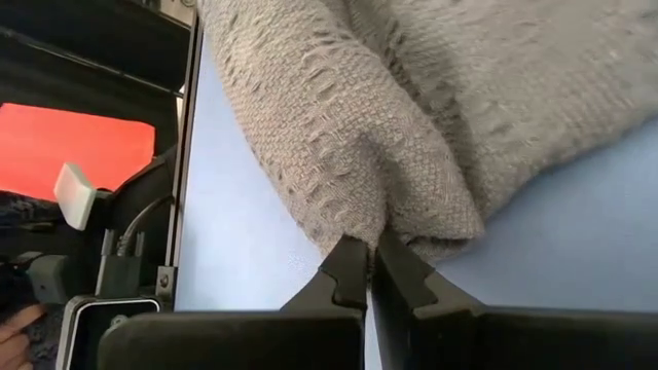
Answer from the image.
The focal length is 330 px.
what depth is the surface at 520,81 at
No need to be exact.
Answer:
roughly 109 mm
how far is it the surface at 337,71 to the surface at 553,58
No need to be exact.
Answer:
roughly 69 mm
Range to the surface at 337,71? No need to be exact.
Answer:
roughly 105 mm
